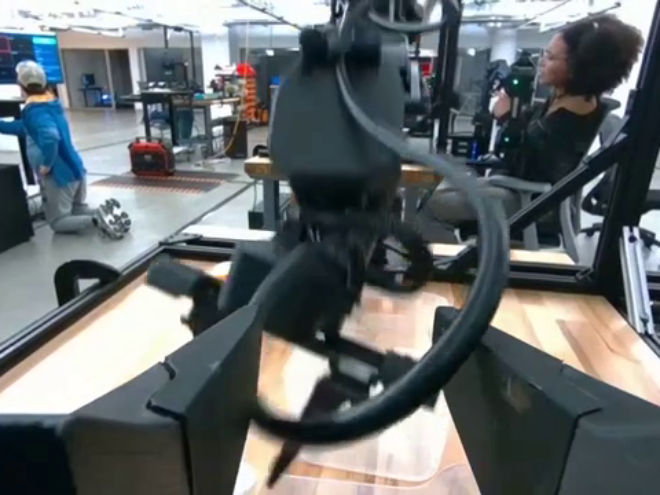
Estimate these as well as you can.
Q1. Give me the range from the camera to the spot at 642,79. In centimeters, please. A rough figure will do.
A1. 61 centimeters

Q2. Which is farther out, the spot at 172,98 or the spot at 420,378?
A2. the spot at 172,98

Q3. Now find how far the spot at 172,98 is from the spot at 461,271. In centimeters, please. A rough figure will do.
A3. 480 centimeters

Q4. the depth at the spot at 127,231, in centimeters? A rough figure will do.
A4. 349 centimeters

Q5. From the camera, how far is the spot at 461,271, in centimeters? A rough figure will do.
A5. 75 centimeters

